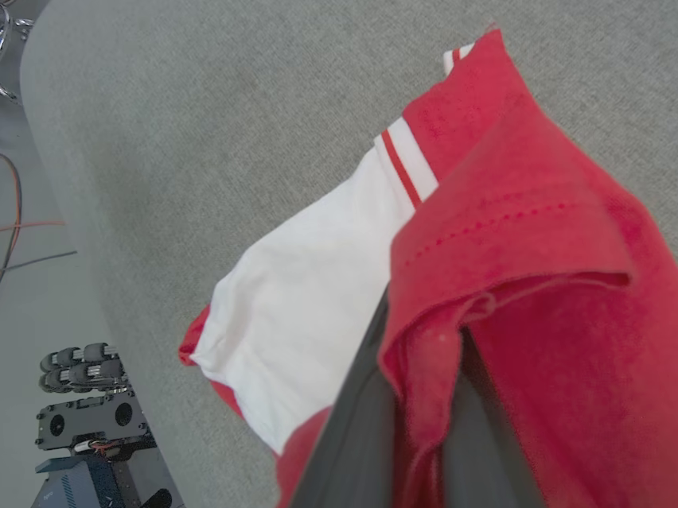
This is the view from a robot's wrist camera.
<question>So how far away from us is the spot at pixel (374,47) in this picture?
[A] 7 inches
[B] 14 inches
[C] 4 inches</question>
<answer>[A] 7 inches</answer>
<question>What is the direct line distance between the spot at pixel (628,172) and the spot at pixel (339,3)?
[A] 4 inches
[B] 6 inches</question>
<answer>[B] 6 inches</answer>
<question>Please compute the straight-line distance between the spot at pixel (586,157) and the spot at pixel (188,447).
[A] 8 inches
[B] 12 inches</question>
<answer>[A] 8 inches</answer>
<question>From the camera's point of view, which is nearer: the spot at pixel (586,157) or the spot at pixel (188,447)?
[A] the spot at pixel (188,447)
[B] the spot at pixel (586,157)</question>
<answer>[B] the spot at pixel (586,157)</answer>
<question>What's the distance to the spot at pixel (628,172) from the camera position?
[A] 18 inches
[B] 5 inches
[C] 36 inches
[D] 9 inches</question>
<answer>[B] 5 inches</answer>
